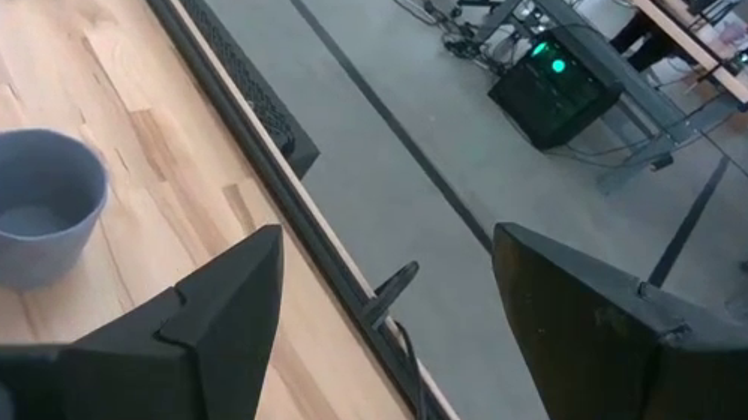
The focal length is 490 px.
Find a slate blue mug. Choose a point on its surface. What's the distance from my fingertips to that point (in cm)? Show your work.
Where the fingertips would meet: at (388, 240), depth ≈ 10.9 cm
Slate blue mug: at (29, 191), depth ≈ 36.6 cm
Forward = object depth - fingertip depth = 36.6 - 10.9 = 25.7 cm
Right of the fingertips ≈ -24.8 cm
Down from the fingertips ≈ 0.7 cm
Total distance = sqrt(forward^2 + right^2 + down^2) = sqrt(25.7^2 + (-24.8)^2 + 0.7^2) = 35.7 cm
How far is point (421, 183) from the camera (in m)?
1.996
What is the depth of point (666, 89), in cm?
262.0
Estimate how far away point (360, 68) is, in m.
2.287
